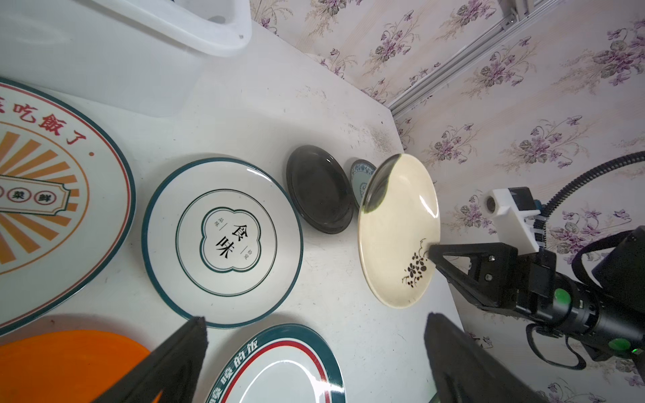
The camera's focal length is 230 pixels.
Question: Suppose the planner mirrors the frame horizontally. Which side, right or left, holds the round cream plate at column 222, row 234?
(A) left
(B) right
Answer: (B) right

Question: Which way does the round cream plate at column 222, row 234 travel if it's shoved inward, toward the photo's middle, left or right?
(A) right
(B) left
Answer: (A) right

